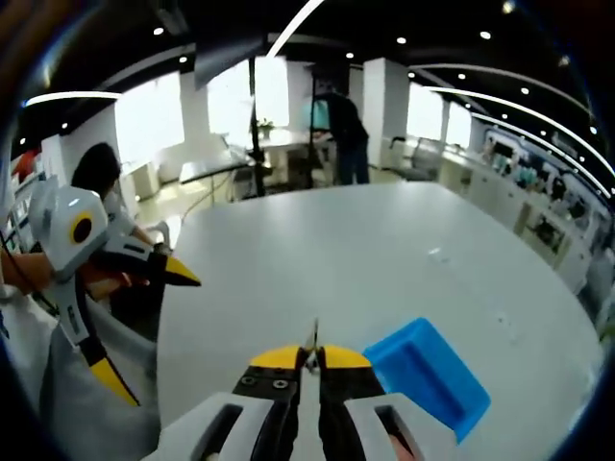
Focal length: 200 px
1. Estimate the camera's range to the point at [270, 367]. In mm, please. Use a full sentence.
The point at [270, 367] has a depth from the camera of 77 millimeters.
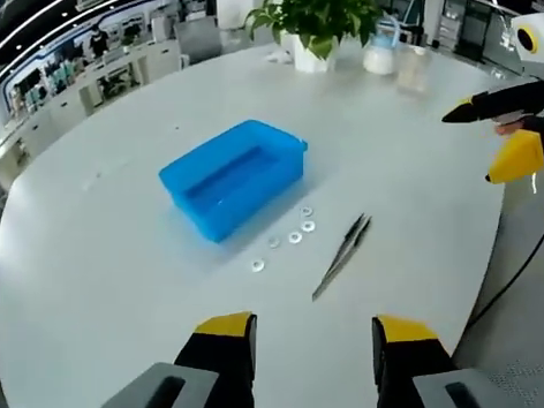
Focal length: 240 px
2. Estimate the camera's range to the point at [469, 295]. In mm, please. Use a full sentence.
The point at [469, 295] has a depth from the camera of 189 millimeters.
